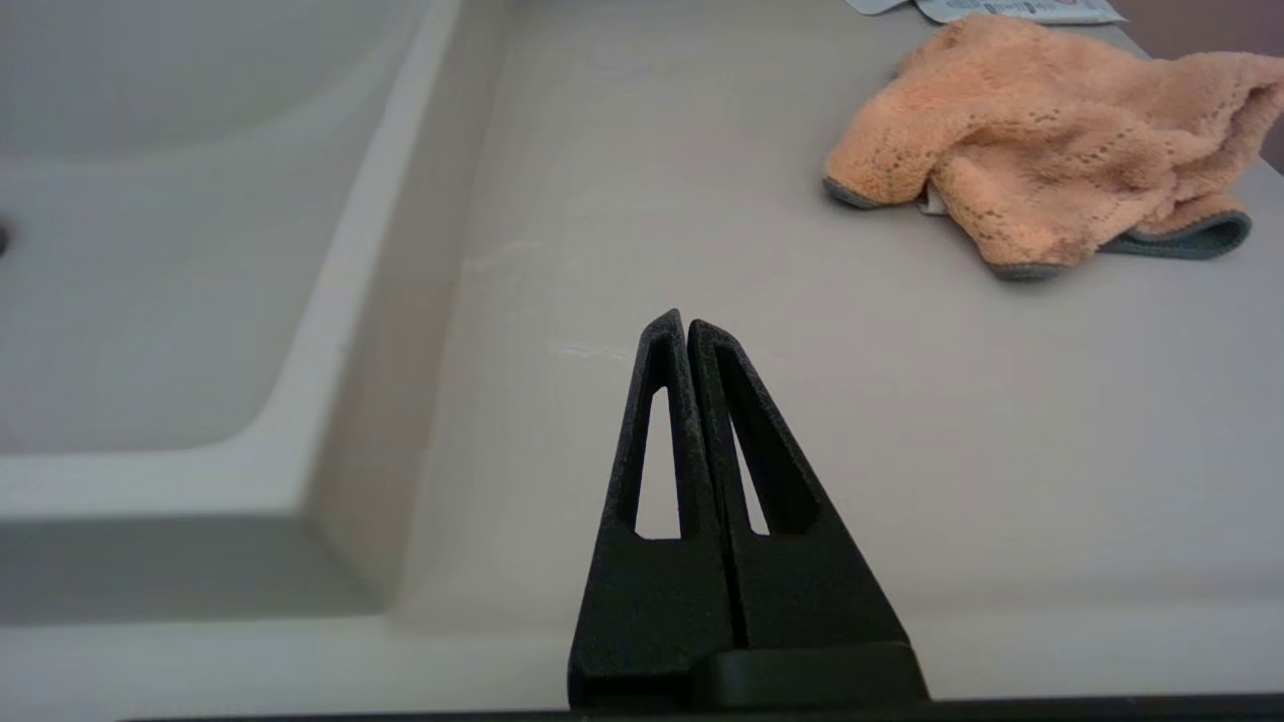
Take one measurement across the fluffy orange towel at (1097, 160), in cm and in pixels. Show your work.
Actual size ~ 15.0 cm
Edges: (851, 124), (1231, 181)
Apparent size = sqrt((1231 - 851)**2 + (181 - 124)**2) = 384 px
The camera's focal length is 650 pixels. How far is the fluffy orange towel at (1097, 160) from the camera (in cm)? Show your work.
Depth = focal length * actual size / apparent size = 650 * 15.0 / 384 = 25.4 cm
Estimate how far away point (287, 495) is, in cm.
13.4
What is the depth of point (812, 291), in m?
0.247
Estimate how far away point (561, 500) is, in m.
0.194
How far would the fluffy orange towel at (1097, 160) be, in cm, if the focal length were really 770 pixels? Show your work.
Depth = focal length * actual size / apparent size = 770 * 15.0 / 384 = 30.1 cm
